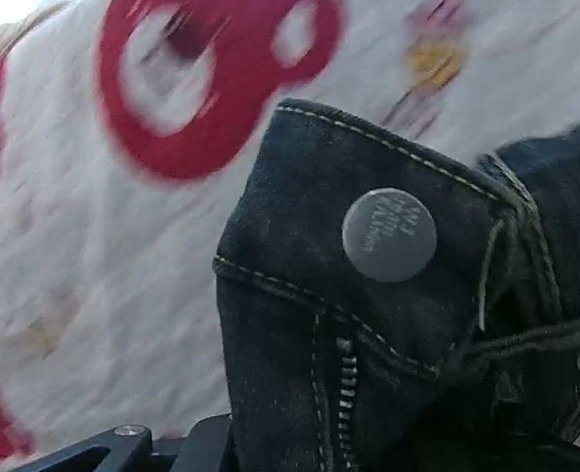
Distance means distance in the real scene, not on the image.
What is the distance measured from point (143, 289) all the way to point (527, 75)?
1.139 feet

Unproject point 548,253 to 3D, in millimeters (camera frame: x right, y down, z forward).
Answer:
(38, 2, 69)

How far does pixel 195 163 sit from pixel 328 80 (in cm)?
12.3

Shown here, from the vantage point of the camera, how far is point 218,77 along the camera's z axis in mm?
377

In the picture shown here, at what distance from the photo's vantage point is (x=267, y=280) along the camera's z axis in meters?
0.074

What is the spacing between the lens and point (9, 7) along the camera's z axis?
2.593 m

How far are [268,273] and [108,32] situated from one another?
0.420m

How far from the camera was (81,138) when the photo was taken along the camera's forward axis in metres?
0.440

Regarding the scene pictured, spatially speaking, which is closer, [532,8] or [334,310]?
[334,310]

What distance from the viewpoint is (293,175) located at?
7.2cm

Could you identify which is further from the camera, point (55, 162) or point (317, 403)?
point (55, 162)

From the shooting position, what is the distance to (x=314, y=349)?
74 millimetres

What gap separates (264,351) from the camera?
0.249 ft

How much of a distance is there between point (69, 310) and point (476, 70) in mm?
424

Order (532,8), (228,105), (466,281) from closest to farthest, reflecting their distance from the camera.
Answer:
1. (466,281)
2. (532,8)
3. (228,105)

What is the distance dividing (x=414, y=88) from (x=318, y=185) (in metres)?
0.275

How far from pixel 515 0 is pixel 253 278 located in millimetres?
289

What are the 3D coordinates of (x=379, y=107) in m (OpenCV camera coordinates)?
(0.058, -0.086, 0.332)

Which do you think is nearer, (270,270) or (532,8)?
(270,270)

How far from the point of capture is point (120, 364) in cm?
47.5

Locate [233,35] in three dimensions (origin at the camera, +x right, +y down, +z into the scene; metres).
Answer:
(-0.044, -0.151, 0.367)

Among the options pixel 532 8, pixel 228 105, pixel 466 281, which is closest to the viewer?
pixel 466 281

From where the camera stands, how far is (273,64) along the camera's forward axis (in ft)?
1.176
